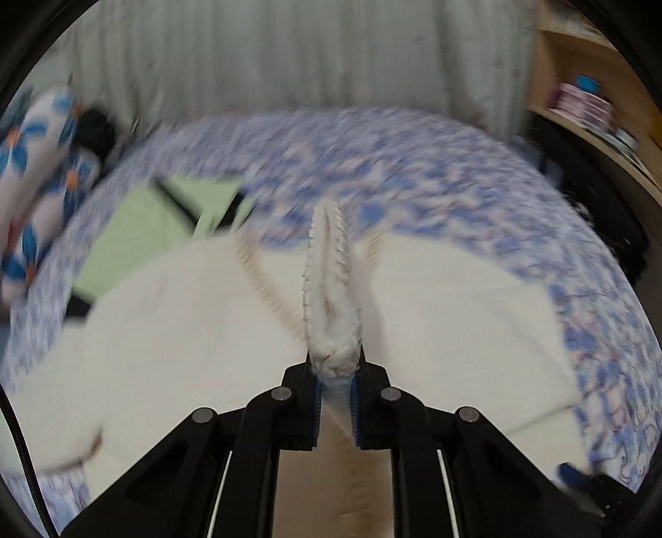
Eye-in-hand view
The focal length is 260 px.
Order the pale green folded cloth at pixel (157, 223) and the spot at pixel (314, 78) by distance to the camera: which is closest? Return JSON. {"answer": "pale green folded cloth at pixel (157, 223)"}
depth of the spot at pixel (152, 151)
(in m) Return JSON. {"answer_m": 0.661}
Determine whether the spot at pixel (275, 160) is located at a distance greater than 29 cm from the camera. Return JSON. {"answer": true}
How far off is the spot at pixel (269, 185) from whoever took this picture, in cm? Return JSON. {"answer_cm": 44.5}
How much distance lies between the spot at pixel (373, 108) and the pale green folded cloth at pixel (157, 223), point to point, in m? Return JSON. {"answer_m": 0.958}
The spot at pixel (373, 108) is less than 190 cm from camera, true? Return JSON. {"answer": true}
